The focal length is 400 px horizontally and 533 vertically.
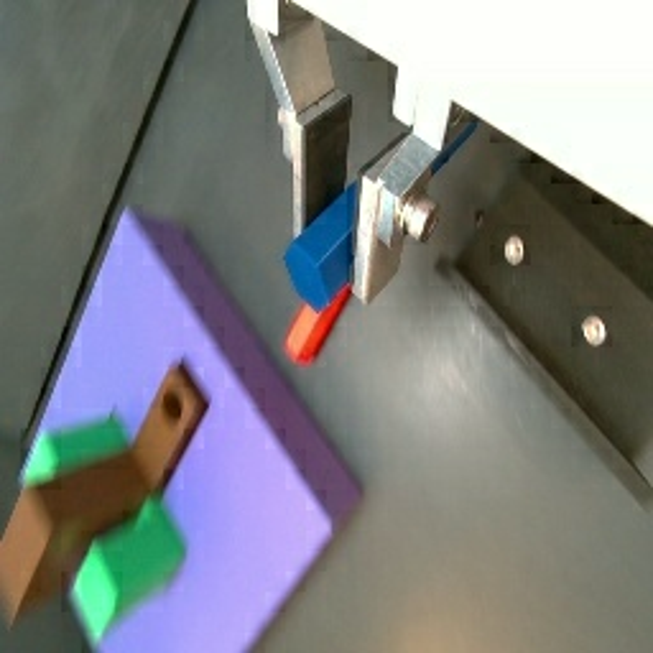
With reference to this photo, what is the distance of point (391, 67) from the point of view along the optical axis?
26.3 centimetres

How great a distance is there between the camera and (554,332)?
217 mm

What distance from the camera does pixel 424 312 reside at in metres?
0.256

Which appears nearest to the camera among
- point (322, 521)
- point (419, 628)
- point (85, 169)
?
point (322, 521)

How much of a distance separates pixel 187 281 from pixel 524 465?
24.1 cm

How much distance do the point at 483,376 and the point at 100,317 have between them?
0.283 metres

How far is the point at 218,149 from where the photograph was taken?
32.8cm

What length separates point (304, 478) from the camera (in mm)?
240

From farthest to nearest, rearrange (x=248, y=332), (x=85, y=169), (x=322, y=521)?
(x=85, y=169) → (x=248, y=332) → (x=322, y=521)

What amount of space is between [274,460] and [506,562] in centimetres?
14.7

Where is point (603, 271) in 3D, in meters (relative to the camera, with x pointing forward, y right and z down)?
(0.207, 0.149, -0.023)

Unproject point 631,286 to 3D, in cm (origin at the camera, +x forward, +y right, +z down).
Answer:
(20.2, 15.9, -1.6)

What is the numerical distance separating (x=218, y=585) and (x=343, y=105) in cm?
24.0

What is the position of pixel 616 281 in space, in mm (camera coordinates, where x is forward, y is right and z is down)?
(205, 154, -18)

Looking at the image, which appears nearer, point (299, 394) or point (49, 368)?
point (299, 394)

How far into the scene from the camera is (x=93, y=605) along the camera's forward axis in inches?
9.46

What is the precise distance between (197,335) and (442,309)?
16.1cm

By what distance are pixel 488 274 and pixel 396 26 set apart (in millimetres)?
176

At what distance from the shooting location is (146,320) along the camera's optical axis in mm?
291

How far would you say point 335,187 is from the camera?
155mm

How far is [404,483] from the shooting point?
0.865 feet

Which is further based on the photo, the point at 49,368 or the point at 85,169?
the point at 49,368

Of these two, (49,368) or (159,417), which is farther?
(49,368)
